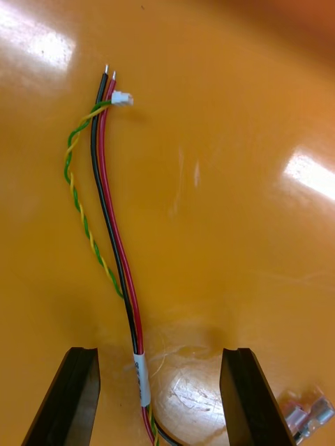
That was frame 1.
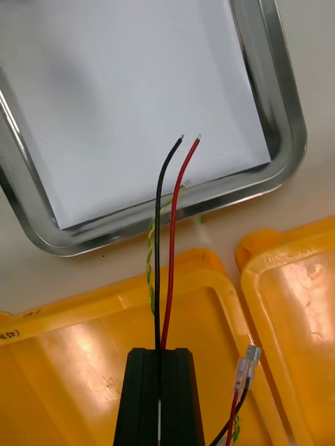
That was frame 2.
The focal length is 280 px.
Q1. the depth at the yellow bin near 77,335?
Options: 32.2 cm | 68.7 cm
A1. 32.2 cm

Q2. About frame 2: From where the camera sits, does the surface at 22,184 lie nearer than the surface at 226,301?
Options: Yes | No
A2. No

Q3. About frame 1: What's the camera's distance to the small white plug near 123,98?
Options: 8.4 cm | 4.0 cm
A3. 8.4 cm

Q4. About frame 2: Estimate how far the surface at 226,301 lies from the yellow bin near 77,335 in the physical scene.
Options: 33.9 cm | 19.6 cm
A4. 19.6 cm

